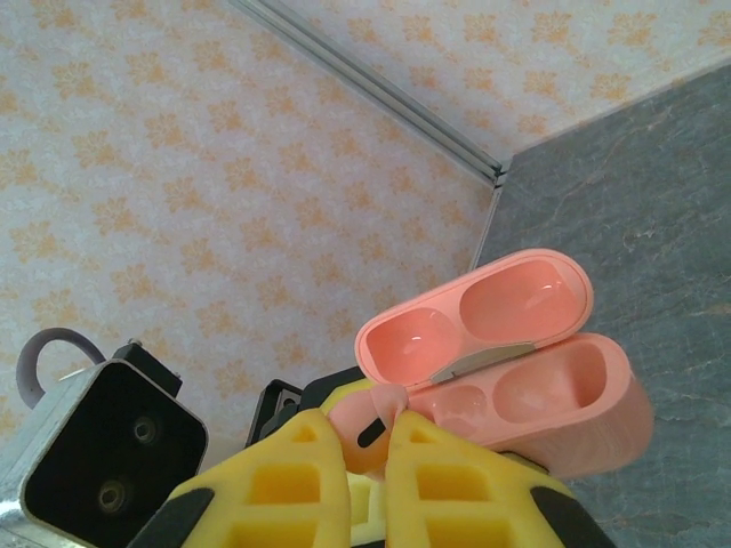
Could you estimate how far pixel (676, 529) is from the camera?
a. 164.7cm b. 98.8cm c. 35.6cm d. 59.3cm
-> c. 35.6cm
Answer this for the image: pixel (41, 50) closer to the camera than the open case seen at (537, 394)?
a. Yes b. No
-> b. No
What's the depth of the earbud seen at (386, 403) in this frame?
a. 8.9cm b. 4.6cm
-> a. 8.9cm
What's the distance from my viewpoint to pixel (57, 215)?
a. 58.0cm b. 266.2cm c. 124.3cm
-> a. 58.0cm
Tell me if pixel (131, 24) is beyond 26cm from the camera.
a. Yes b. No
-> a. Yes
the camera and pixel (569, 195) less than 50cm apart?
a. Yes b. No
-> b. No
